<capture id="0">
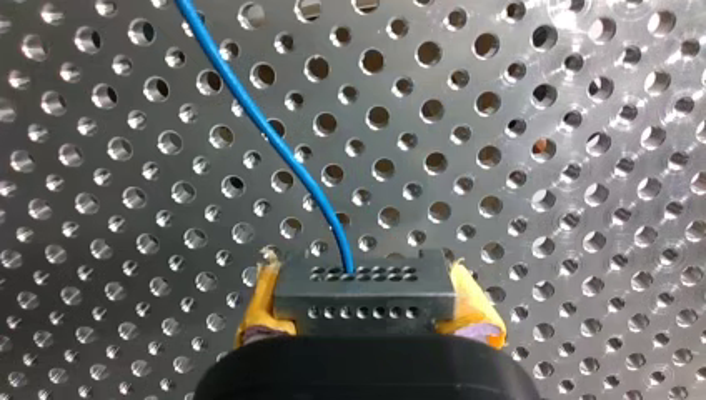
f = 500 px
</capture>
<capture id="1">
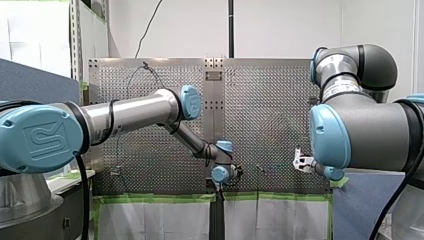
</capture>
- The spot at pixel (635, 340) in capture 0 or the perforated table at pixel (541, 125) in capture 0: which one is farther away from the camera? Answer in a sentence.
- In terms of distance to the camera, between the spot at pixel (635, 340) in capture 0 and the perforated table at pixel (541, 125) in capture 0 the larger belongs to the spot at pixel (635, 340) in capture 0.
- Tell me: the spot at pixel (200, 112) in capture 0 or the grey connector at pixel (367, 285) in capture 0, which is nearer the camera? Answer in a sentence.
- Depth-wise, of the spot at pixel (200, 112) in capture 0 and the grey connector at pixel (367, 285) in capture 0, the nearer is the grey connector at pixel (367, 285) in capture 0.
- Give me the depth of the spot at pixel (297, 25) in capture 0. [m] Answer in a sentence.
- Measured from the camera, the spot at pixel (297, 25) in capture 0 is 0.178 m away.
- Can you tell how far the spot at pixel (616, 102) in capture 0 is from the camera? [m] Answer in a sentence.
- The spot at pixel (616, 102) in capture 0 sits 0.184 m from the camera.
